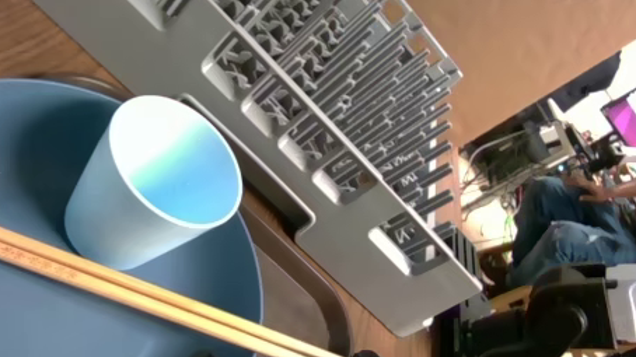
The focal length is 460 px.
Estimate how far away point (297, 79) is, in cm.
50.0
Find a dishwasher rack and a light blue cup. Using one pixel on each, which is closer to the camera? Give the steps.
Dishwasher rack: pixel (286, 44), depth: about 53.3 cm
Light blue cup: pixel (159, 186), depth: about 27.7 cm
Comparison: 27.7 < 53.3
Closer: light blue cup
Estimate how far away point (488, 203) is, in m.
2.81
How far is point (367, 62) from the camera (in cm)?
64.6
